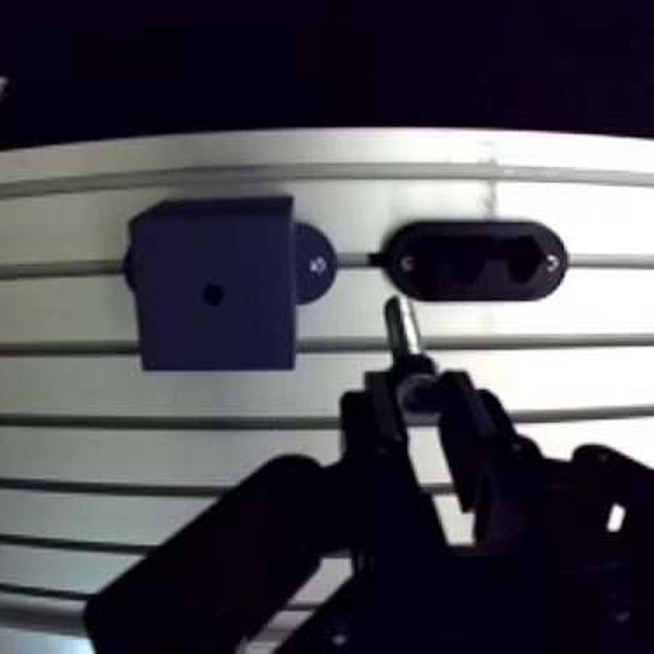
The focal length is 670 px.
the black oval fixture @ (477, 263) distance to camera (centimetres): 35.1
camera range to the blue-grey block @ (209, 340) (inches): 12.3
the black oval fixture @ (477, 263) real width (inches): 1.7
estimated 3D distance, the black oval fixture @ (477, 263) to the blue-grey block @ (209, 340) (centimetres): 14.9
